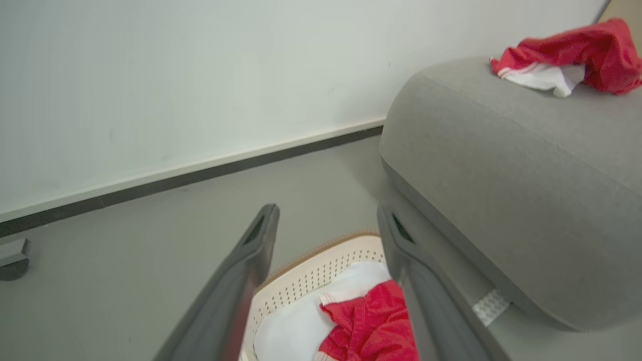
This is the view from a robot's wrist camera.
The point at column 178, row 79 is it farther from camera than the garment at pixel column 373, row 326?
yes
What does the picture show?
Two dark gripper fingers reach over a cream perforated basket holding a red and white cloth, beside a grey upholstered piece with another red and white cloth on top, on a grey floor by a pale wall.
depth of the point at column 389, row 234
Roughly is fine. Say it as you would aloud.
nine centimetres
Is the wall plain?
Yes, it's plain.
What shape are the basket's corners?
The basket's corners are rounded.
